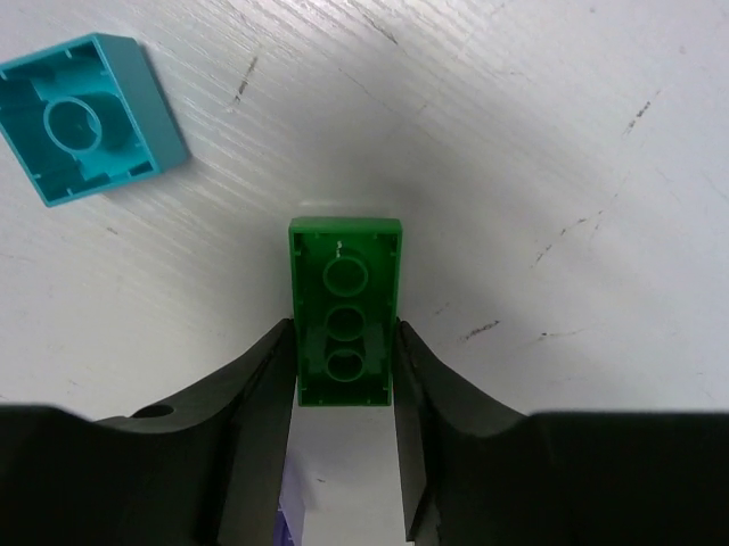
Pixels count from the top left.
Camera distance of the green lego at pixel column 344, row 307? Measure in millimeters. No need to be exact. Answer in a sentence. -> The green lego at pixel column 344, row 307 sits about 137 mm away.
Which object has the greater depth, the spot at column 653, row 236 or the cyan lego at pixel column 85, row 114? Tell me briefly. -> The spot at column 653, row 236, by depth.
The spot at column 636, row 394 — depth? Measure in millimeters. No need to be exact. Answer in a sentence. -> Its depth is about 168 mm.
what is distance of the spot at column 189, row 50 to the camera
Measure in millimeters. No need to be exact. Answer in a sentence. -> The camera is 116 mm from the spot at column 189, row 50.
